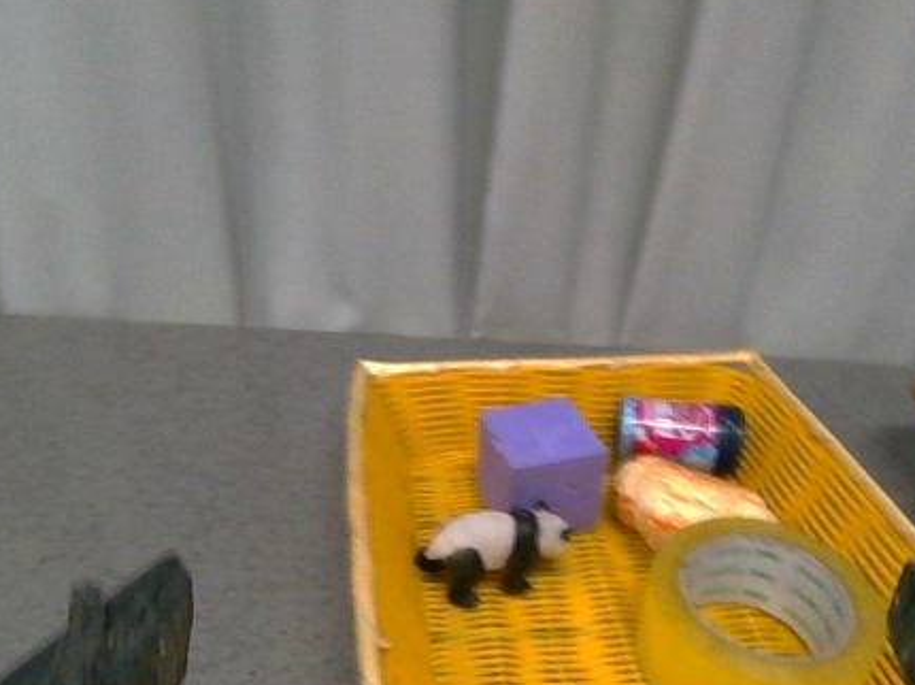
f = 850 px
Where do I need to move, side to side and up and down, to be pointing at the yellow tray at <369, 590>? [m] No need to be exact. Answer in a sentence. I'd say 0.05 metres left and 0.19 metres down.
What depth does the camera see the bun at <684, 498> at? [m] No need to be exact. Answer in a sentence. Its depth is about 0.47 metres.
Tell me how far the end effector's fingertips are from the panda at <490, 552>. [m] No need to be exact. Answer in a sentence. The fingertips are 0.35 metres from the panda at <490, 552>.
How much reach is still needed along the approach axis to get level with the yellow tray at <369, 590>? [m] No need to be exact. Tell me briefly. About 0.21 metres, forward only.
sideways offset the bun at <684, 498> vs gripper
[m] No need to be exact. Answer in a sentence. It comes to 0.12 metres right.
